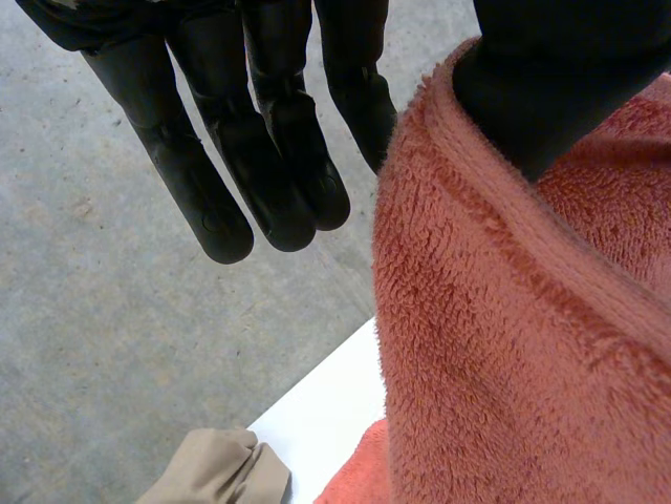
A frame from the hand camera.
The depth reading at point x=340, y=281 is 704 mm.
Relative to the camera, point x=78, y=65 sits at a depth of 605 mm.
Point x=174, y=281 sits 625 mm from the camera.
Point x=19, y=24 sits 585 mm from the camera.
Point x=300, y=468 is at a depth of 423 mm.
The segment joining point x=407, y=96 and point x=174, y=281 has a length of 524 mm.
